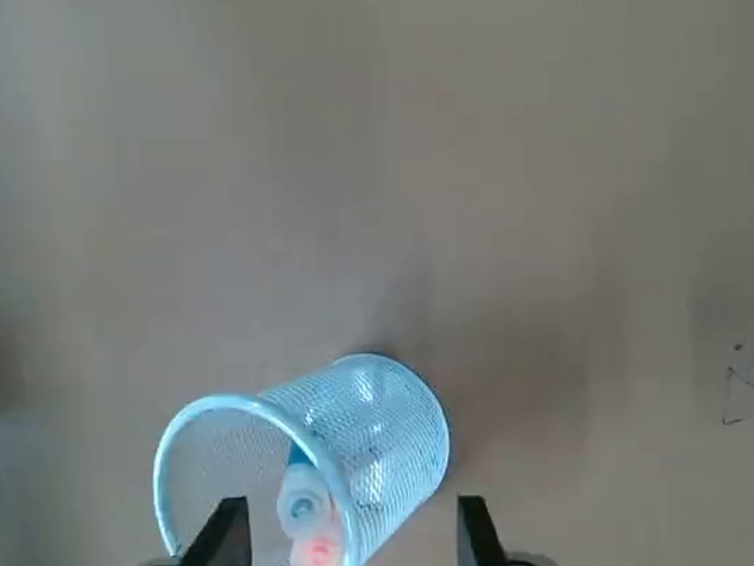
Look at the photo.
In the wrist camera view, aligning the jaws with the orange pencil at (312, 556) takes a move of 2 centimetres to the left and 3 centimetres down.
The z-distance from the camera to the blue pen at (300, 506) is 19 centimetres.
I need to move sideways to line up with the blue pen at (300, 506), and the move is 2 centimetres to the left.
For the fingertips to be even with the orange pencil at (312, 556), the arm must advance 3 centimetres.
